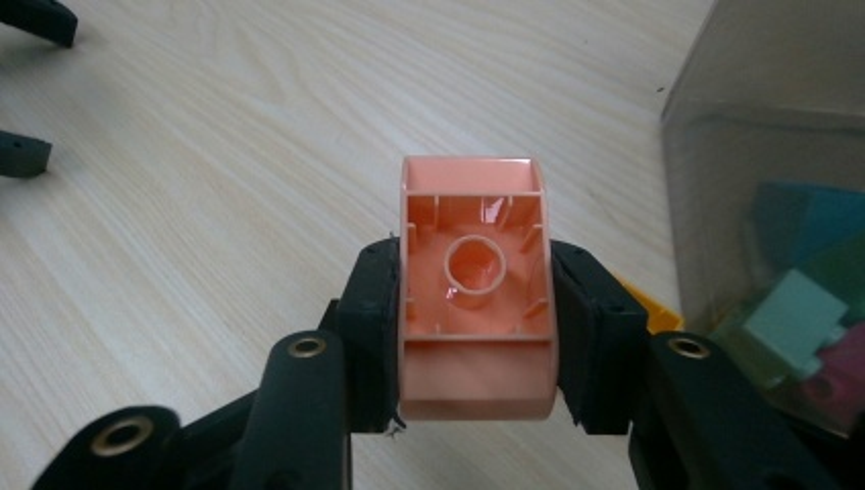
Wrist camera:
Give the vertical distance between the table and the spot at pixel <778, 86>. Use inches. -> Approx. 0.0 inches
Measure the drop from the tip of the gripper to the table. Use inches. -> Approx. 2.9 inches
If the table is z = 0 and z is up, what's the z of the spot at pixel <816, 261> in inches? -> Approx. 1.1 inches
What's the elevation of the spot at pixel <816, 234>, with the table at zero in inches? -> Approx. 1.1 inches
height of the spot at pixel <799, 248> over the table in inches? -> Approx. 0.9 inches
